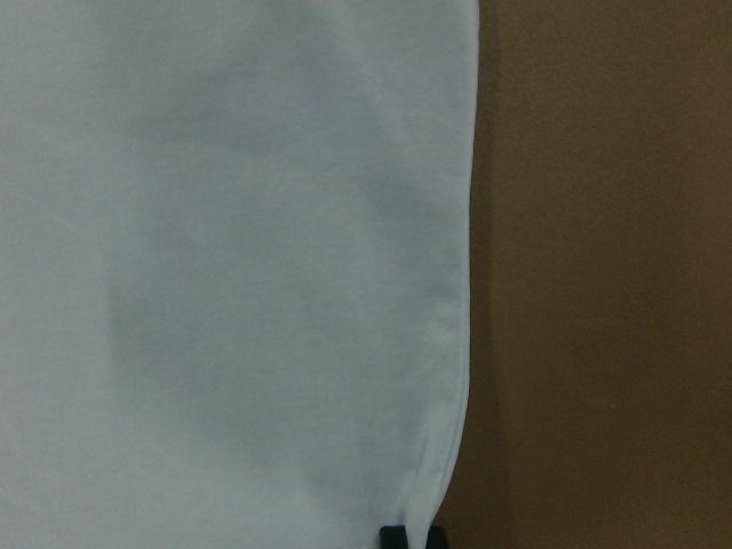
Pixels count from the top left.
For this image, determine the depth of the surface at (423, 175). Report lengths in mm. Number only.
150
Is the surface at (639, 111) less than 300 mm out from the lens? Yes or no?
Yes
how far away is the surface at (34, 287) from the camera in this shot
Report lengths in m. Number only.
0.158
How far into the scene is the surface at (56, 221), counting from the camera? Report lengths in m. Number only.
0.156
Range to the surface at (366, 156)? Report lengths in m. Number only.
0.151
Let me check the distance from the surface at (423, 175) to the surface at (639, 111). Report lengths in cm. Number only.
6.2
